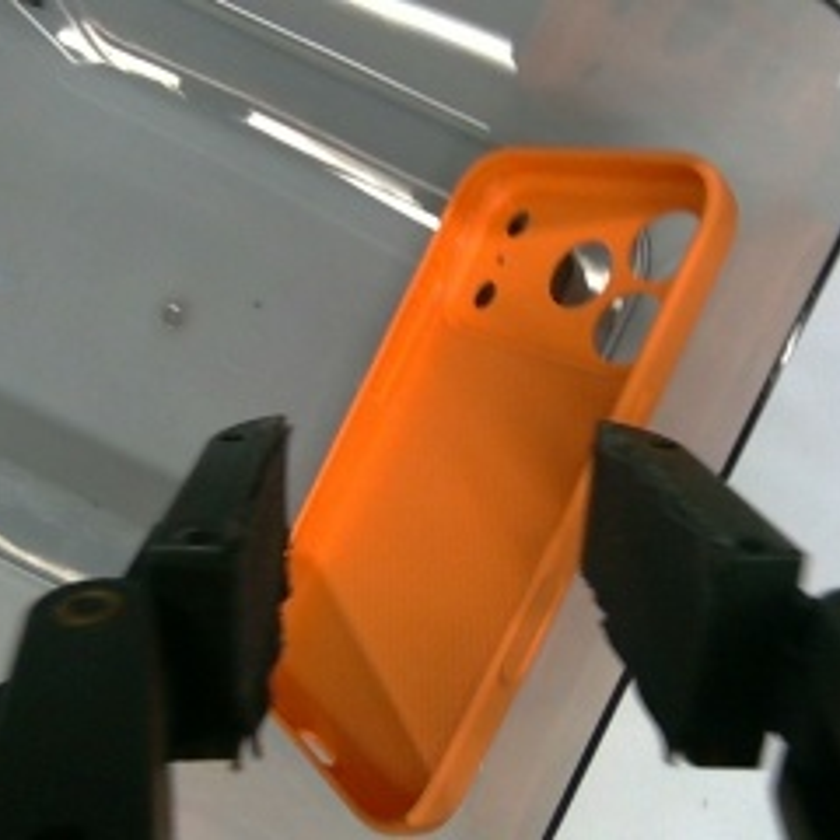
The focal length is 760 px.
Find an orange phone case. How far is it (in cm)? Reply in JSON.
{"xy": [442, 512], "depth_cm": 18.0}
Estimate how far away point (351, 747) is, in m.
0.174
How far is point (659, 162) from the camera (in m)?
0.158
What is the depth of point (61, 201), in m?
0.212
